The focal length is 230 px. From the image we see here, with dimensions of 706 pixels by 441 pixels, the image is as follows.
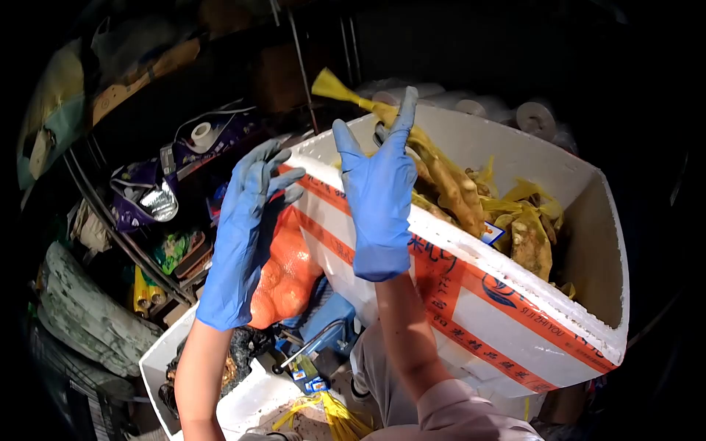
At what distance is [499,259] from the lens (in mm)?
173

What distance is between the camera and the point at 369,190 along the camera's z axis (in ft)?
0.60

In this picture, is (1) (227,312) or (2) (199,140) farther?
(2) (199,140)

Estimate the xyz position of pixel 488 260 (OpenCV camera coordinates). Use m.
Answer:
(0.125, 0.032, 0.178)

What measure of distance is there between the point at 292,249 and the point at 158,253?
31.16 inches

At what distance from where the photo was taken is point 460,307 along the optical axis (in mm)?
221

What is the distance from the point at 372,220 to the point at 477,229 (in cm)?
14.5

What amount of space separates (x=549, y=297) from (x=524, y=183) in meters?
0.25

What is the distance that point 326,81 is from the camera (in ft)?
0.74

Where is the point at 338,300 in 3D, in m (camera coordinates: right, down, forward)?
(-0.045, 0.250, 0.728)

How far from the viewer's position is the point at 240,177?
0.20 meters

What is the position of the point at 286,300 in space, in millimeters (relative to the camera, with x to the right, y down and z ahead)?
(-225, 258, 734)

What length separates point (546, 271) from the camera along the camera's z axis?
0.23 meters

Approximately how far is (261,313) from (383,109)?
67.1cm

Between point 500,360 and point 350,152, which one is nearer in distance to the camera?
point 350,152

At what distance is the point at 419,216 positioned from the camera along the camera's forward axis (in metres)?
0.23

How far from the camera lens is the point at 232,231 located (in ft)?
0.56

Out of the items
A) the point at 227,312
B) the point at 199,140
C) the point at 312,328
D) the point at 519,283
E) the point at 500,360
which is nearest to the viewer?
the point at 519,283

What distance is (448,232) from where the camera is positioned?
0.21 metres

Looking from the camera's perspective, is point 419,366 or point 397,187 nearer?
point 397,187

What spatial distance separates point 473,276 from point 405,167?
0.12m

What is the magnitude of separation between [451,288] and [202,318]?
0.26m

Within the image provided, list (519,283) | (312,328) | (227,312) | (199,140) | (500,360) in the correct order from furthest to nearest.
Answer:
(199,140) → (312,328) → (500,360) → (227,312) → (519,283)
